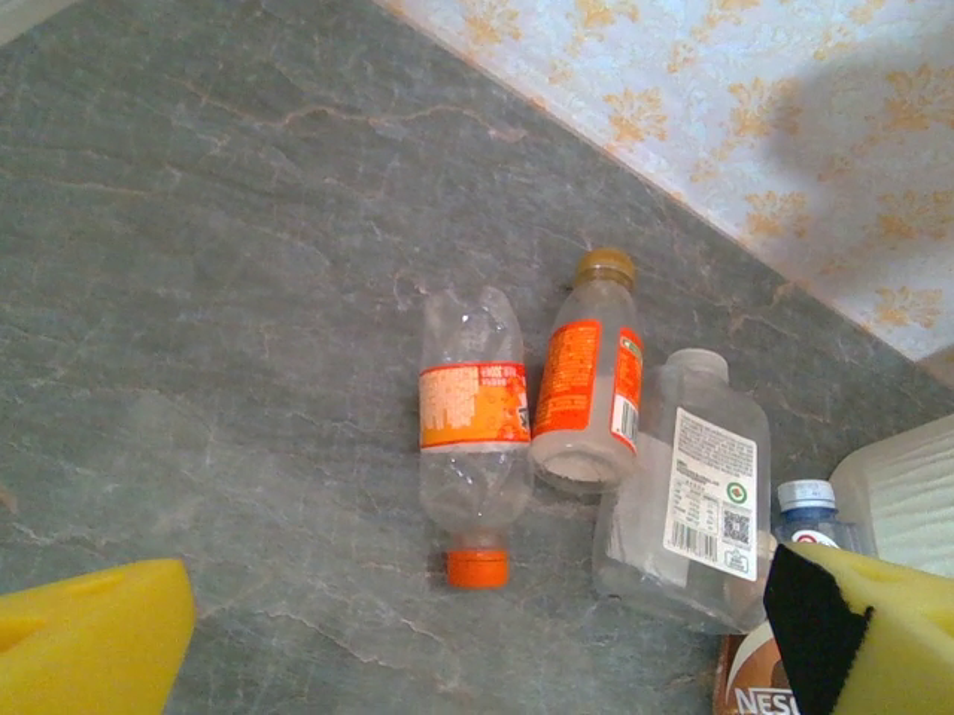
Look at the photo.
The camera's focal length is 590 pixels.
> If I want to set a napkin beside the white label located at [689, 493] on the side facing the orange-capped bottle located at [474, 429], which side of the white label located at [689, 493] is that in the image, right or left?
left
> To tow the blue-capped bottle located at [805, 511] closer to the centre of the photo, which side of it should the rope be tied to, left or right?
left
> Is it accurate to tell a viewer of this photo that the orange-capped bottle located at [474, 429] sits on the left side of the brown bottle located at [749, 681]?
yes
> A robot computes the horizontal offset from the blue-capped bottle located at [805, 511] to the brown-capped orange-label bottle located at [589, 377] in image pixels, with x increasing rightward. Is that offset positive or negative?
negative
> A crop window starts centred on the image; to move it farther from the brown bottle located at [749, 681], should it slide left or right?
left
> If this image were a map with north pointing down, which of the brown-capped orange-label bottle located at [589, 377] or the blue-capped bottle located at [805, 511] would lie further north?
the blue-capped bottle
